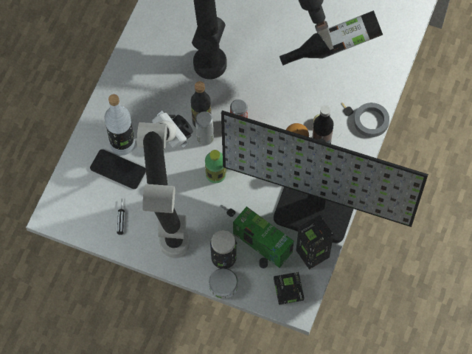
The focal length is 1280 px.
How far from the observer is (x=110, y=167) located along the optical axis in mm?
3911

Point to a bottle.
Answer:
(323,125)

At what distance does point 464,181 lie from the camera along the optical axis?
4.688 m

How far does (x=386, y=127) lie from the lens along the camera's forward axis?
12.937ft

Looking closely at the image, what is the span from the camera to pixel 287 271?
3.780m

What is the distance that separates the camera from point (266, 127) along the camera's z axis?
346.2 centimetres

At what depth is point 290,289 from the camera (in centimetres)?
372.8

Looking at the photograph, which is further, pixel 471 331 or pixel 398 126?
pixel 398 126

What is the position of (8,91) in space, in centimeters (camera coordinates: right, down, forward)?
(-85.9, -32.2, 485.0)

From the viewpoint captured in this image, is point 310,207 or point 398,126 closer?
point 310,207

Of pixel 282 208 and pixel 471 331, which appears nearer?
pixel 282 208

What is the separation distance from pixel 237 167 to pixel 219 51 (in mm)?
431

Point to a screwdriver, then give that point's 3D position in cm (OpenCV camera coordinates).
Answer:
(120, 220), at (-34.4, 13.1, 382.6)

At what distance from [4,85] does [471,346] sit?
6.474 feet

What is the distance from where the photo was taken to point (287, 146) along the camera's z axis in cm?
352.4

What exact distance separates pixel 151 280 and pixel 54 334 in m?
0.385

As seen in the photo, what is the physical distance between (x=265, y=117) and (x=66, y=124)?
1084 mm

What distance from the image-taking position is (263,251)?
12.334ft

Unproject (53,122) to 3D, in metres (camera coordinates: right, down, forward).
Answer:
(-0.682, -0.205, 4.797)
